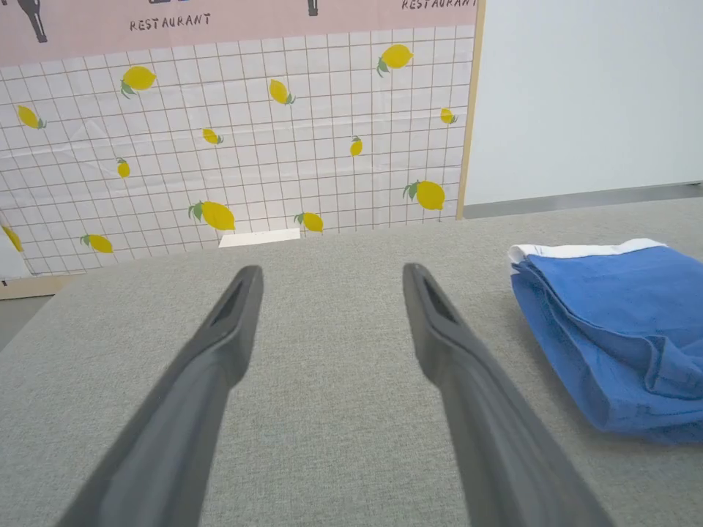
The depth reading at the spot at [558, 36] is 41 inches.
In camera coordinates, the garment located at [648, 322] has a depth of 10 inches.
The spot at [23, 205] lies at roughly 33 inches from the camera.
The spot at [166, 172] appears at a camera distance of 34 inches.
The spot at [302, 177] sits 36 inches from the camera.
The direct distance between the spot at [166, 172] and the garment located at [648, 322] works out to 37 inches.
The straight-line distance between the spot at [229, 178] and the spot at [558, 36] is 40 inches.
